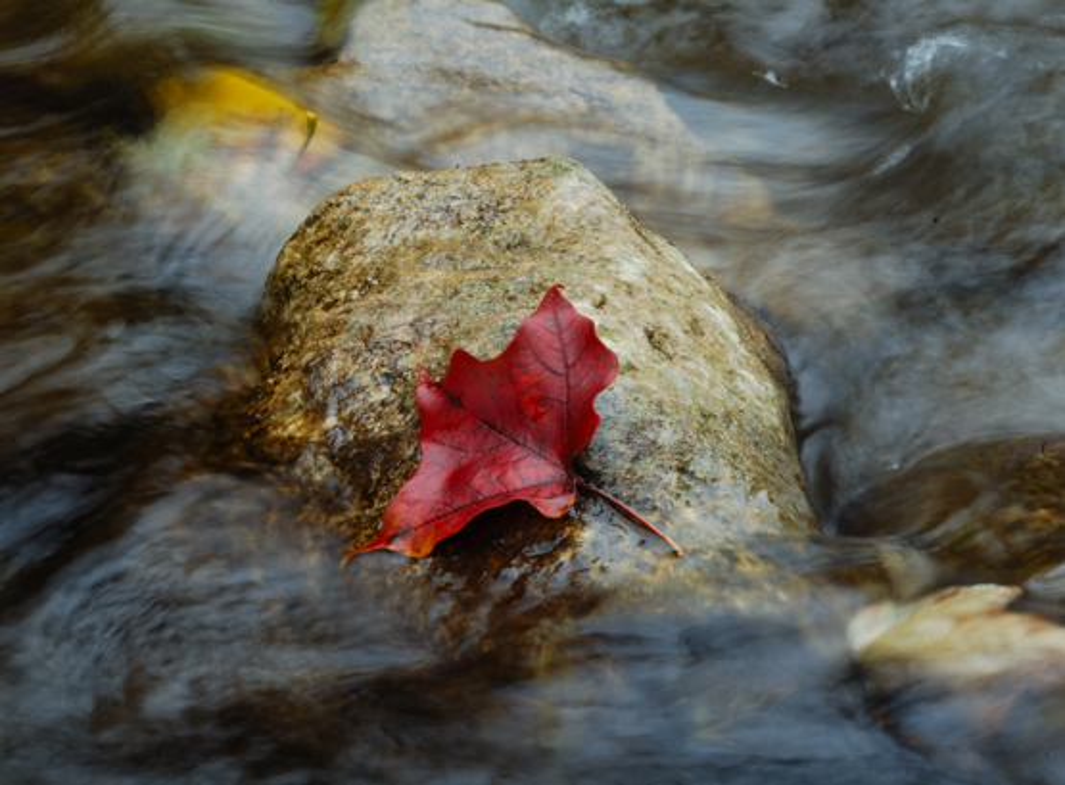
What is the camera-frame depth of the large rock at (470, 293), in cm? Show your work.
Opposite edges: (253, 404), (791, 404)
Physical size across the view ≈ 16.9 cm
Size in the image = 791 - 253 = 538 px
Focal length ≈ 2800 px
Distance = focal length · physical size / size in the image = 2800 · 16.9 / 538 = 88.0 cm
